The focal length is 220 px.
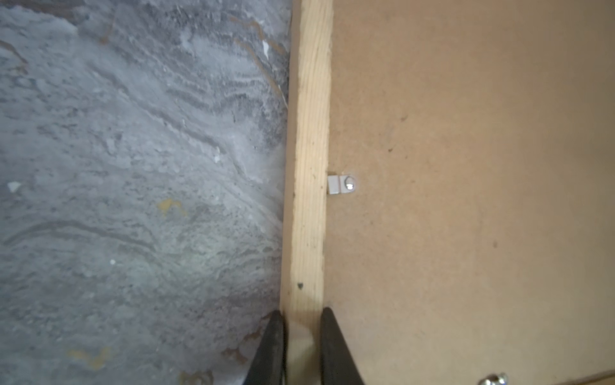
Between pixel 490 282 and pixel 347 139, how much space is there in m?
0.114

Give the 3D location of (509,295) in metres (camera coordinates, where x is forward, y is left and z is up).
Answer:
(0.126, -0.123, -0.053)

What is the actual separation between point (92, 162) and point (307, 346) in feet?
0.356

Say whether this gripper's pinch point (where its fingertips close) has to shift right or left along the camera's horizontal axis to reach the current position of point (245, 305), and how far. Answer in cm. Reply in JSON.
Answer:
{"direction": "left", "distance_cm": 2.5}

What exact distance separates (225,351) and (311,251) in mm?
60

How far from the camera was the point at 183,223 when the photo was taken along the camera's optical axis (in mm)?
94

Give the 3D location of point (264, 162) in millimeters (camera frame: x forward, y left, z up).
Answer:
(103, 17, 16)

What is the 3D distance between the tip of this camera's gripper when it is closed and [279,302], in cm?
1.5

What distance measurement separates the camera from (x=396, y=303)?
0.109 meters

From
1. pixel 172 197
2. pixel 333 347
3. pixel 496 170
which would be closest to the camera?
pixel 333 347

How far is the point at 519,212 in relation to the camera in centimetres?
12.8

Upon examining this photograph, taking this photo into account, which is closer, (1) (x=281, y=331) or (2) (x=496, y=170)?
(1) (x=281, y=331)

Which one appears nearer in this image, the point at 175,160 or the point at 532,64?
the point at 175,160

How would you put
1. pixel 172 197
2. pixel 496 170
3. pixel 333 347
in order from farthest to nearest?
pixel 496 170 → pixel 172 197 → pixel 333 347

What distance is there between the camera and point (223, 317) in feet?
0.321

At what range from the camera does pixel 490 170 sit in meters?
0.123

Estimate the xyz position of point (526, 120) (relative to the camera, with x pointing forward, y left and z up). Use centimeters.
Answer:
(13.0, -13.6, 4.4)

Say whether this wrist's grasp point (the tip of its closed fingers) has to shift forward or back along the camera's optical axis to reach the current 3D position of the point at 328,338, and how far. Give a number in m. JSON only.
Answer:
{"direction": "back", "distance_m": 0.019}

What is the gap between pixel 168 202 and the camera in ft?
0.304

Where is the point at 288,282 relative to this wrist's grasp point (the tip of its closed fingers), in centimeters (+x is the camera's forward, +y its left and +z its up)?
(-0.5, 0.5, 1.9)

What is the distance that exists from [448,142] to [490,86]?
0.140 ft

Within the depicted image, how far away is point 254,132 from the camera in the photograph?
102mm

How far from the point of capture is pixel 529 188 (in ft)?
0.427

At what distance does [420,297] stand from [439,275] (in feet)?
0.052

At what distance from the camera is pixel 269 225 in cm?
10.3

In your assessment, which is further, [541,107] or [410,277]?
[541,107]

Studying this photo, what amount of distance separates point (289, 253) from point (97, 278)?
0.077m
